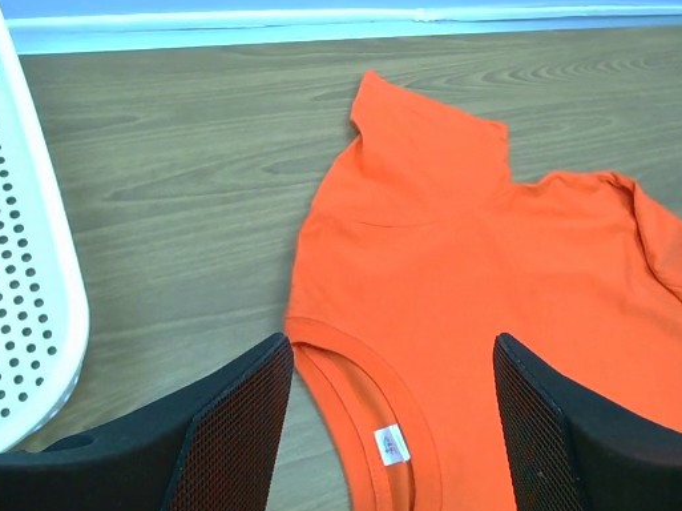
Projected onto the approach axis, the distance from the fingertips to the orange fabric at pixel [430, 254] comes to 222 millimeters.
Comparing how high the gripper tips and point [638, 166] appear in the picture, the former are lower.
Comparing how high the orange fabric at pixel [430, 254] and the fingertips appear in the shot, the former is higher.
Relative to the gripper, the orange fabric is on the right.
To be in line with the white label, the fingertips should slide 11 millimeters left.
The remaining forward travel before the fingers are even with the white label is 67 millimeters.
